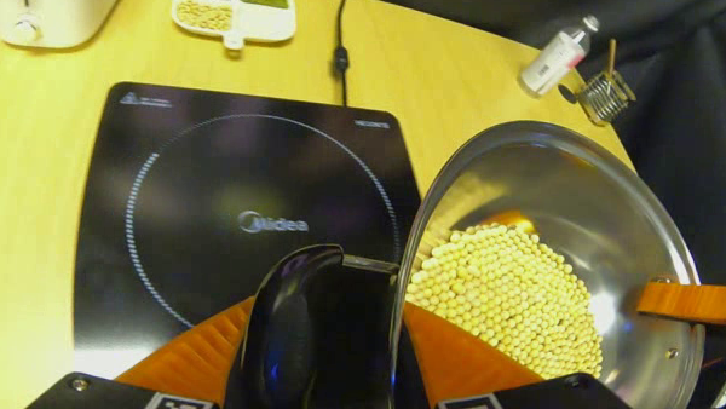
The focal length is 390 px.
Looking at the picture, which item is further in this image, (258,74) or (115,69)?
(258,74)

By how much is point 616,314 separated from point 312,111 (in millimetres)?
315

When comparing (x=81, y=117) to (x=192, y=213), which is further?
(x=81, y=117)

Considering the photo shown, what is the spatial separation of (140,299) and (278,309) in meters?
0.144

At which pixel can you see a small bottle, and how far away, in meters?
(555,57), 0.541 meters

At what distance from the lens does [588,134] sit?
664 millimetres

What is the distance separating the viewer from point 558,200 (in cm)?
23.0

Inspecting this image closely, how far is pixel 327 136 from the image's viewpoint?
0.318 m

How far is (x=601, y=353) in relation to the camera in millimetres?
225

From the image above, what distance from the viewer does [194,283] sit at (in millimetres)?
222

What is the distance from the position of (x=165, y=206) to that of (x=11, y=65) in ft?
0.883

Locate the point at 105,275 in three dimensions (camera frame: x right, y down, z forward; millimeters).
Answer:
(-155, 58, 198)

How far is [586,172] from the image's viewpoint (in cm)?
21.4

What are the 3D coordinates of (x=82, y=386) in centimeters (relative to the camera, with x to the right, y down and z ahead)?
(-6.1, 5.2, 6.2)

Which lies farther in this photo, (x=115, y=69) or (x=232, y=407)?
(x=115, y=69)

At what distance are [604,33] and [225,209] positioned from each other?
0.866 meters

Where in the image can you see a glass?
[605,96]

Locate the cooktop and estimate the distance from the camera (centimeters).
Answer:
(230, 202), 25.5 centimeters

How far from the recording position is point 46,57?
0.269 m

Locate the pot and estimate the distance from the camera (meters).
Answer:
(555, 259), 0.243 meters

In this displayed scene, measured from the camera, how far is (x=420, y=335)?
115 mm

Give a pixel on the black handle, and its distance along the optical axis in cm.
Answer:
(292, 347), 10.4 cm
